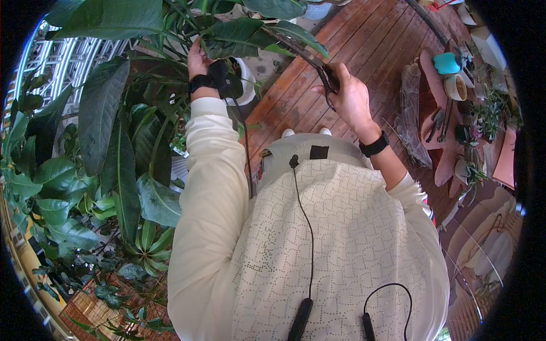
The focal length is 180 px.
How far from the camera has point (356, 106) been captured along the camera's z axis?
253 millimetres

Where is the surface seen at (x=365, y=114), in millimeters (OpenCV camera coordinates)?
(185, -100, 261)

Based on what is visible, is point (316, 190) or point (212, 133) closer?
point (316, 190)

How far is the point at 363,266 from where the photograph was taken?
0.156 m

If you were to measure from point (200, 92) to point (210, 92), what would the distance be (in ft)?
0.071

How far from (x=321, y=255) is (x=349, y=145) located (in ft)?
0.851

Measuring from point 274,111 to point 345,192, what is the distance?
1.107 meters

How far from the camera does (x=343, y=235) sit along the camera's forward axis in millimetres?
205

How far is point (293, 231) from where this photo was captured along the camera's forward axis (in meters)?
0.194

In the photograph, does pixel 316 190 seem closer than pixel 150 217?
Yes

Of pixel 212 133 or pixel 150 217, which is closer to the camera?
pixel 212 133

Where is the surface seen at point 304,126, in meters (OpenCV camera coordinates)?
(0.320, -0.327, 1.241)

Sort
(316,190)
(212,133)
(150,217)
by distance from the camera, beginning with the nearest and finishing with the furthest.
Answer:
(316,190) → (212,133) → (150,217)

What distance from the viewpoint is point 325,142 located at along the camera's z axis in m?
0.355

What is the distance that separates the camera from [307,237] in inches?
7.79

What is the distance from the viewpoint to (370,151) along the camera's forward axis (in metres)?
0.277

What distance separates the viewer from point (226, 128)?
30.7cm

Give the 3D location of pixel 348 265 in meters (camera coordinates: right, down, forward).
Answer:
(0.102, 0.112, 0.165)

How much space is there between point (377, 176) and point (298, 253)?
0.674 ft

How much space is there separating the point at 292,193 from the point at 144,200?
0.321 meters

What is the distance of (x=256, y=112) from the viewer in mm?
1284

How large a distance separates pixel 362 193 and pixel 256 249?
0.199 m

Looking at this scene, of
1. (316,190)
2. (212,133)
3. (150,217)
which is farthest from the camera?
(150,217)
